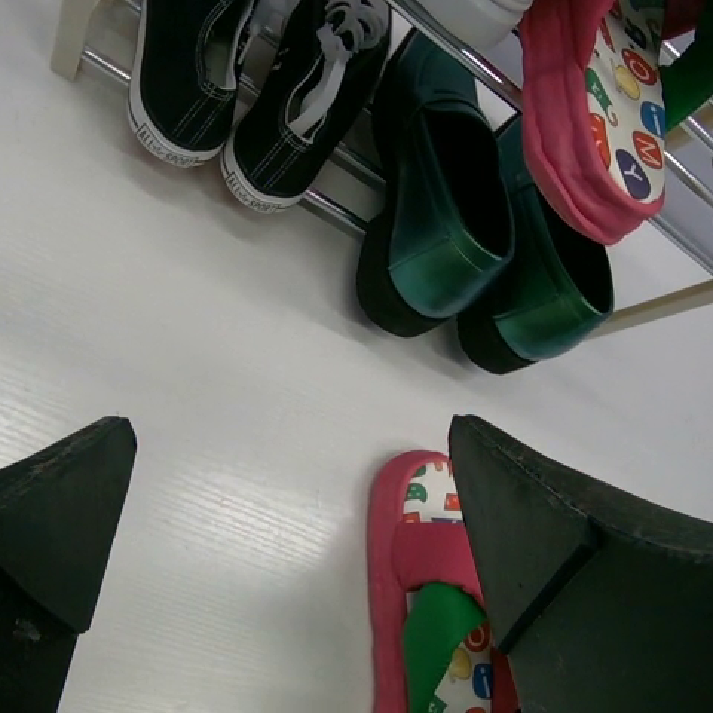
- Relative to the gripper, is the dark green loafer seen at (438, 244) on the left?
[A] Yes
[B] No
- [B]
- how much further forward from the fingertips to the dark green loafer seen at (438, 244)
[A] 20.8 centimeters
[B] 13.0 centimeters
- [A]
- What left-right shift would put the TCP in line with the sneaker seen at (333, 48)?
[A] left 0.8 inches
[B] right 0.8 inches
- [B]
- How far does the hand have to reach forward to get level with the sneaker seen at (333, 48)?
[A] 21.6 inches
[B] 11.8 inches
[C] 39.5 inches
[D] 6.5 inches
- [B]
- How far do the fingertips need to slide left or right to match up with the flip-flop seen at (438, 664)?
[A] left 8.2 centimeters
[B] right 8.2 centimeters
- [B]
